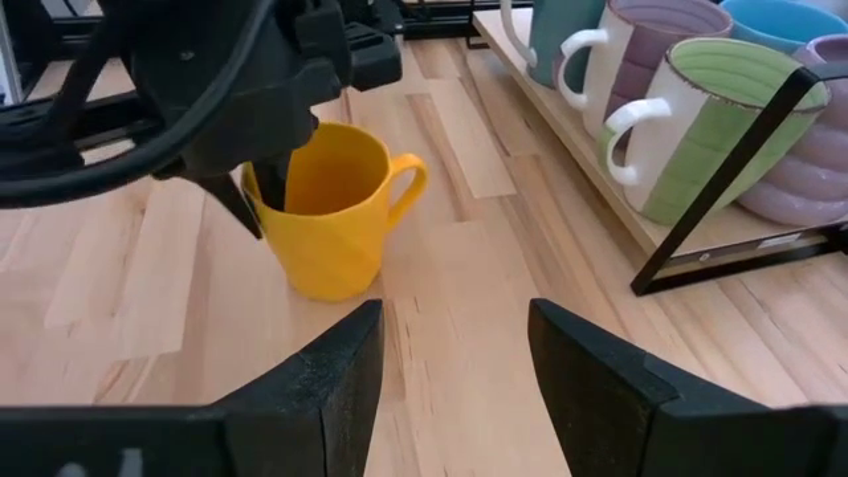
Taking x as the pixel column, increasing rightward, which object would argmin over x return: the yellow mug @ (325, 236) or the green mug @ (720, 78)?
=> The yellow mug
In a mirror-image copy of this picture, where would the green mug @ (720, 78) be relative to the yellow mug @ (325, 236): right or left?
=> Left
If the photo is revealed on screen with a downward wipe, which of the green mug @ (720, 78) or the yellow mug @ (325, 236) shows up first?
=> The green mug
